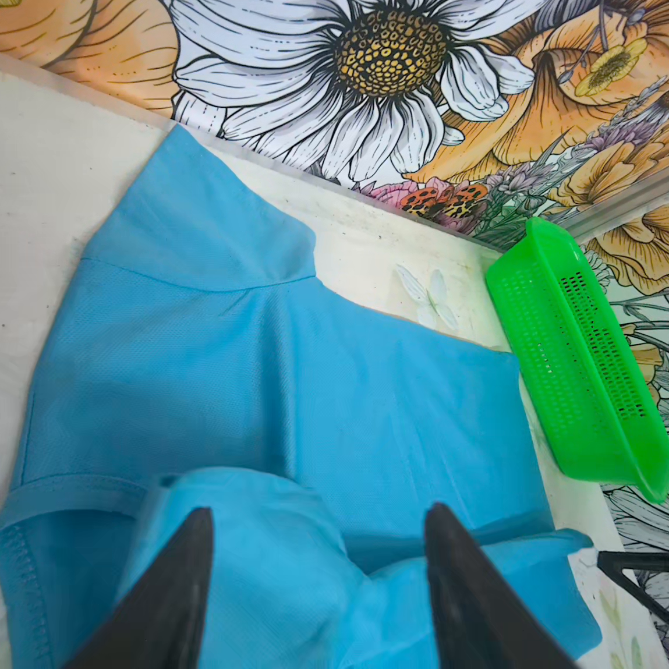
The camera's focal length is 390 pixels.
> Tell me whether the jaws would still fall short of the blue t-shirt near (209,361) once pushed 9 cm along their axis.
yes
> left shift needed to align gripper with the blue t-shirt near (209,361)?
yes
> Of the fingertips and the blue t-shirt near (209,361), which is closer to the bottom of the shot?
the fingertips
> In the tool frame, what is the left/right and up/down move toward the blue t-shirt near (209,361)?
left by 7.2 cm and down by 6.0 cm
